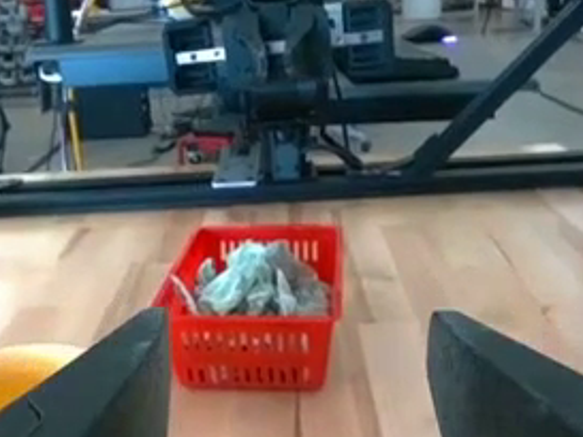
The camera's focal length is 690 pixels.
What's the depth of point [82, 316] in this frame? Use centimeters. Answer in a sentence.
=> Point [82, 316] lies at roughly 41.3 centimeters from the camera.
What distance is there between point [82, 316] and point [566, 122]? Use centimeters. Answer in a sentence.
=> The vector from point [82, 316] to point [566, 122] has a length of 51.6 centimeters.
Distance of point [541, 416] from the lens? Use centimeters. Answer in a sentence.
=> From the viewpoint of this photo, point [541, 416] is 7.6 centimeters away.
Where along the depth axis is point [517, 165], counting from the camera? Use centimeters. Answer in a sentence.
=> Point [517, 165] sits 61.4 centimeters from the camera.
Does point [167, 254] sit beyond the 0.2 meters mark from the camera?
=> yes
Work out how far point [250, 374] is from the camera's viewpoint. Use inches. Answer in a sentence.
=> The range from the camera to point [250, 374] is 14.2 inches.
